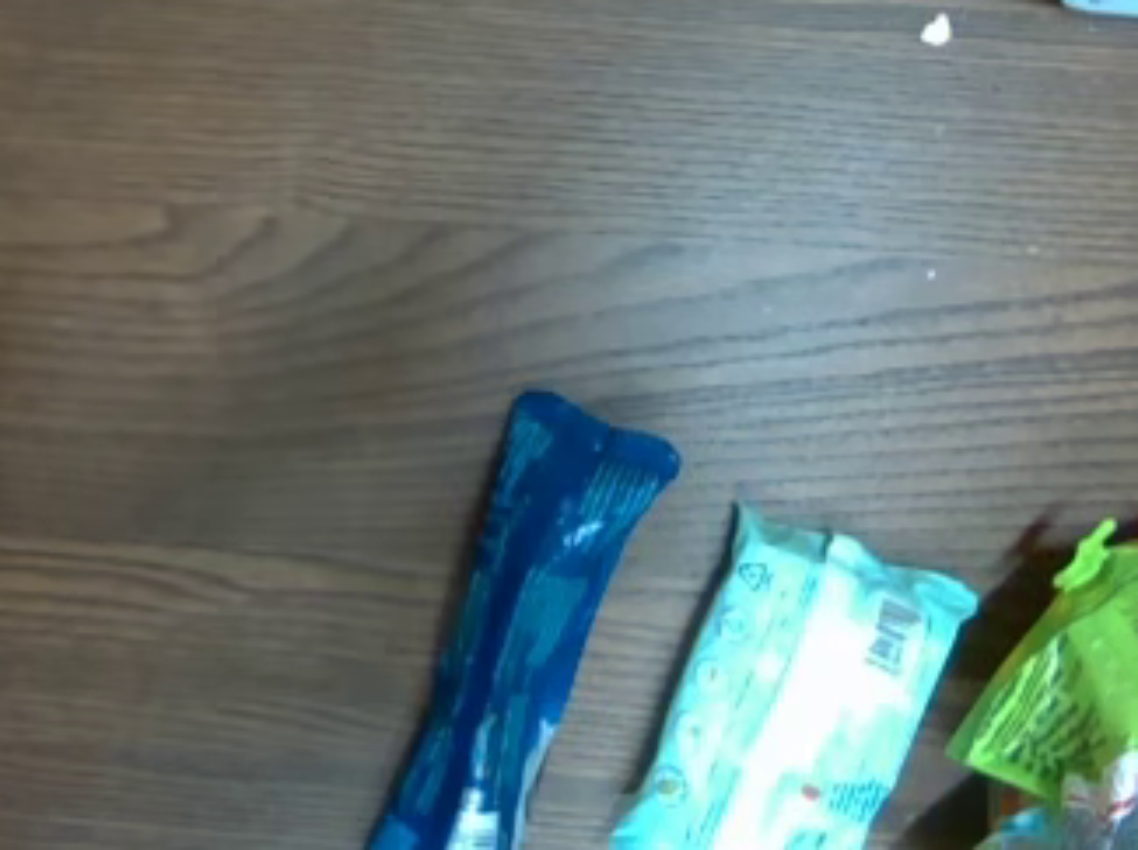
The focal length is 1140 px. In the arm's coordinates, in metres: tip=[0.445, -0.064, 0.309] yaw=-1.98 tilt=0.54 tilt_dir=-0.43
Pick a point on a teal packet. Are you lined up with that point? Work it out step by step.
Teal packet: pixel (828, 631)
Spot straight below the gripper: (543, 446)
Error right in the image: about 0.094 m
Error up in the image: about -0.059 m
Image right, in the arm's axes = (cos(yaw), sin(yaw)) = (cos(-1.98), sin(-1.98)) = (-0.398, -0.917)
Image up, in the arm's axes = (-sin(yaw), cos(yaw)) = (0.917, -0.398)
Move = error right * image right + error up * image up = 0.094 * (-0.398, -0.917) + (-0.059) * (0.917, -0.398) = (-0.092, -0.063) m
Goal = tip + move = (0.445, -0.064) + (-0.092, -0.063) = (0.353, -0.127) m
Length of the move = sqrt((-0.092)^2 + (-0.063)^2) = 0.112 m
Lined up (within 0.02 m)? 0.112 >= 0.02, so no
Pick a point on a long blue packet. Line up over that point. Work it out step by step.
Long blue packet: pixel (590, 473)
Spot straight below the gripper: (543, 446)
Error right in the image: about 0.016 m
Error up in the image: about -0.008 m
Image right, in the arm's axes = (cos(yaw), sin(yaw)) = (cos(-1.98), sin(-1.98)) = (-0.398, -0.917)
Image up, in the arm's axes = (-sin(yaw), cos(yaw)) = (0.917, -0.398)
Move = error right * image right + error up * image up = 0.016 * (-0.398, -0.917) + (-0.008) * (0.917, -0.398) = (-0.014, -0.011) m
Goal = tip + move = (0.445, -0.064) + (-0.014, -0.011) = (0.431, -0.075) m
Length of the move = sqrt((-0.014)^2 + (-0.011)^2) = 0.018 m
Lined up already (within 0.02 m)? 0.018 < 0.02, so yes
